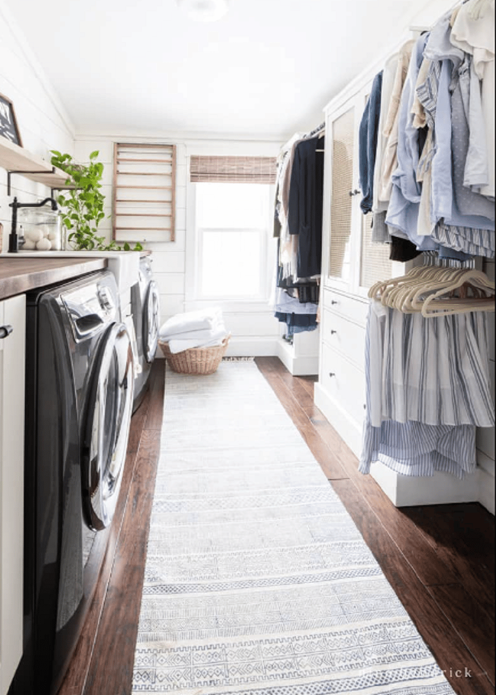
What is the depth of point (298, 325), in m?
3.996
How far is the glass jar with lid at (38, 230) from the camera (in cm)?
291.2
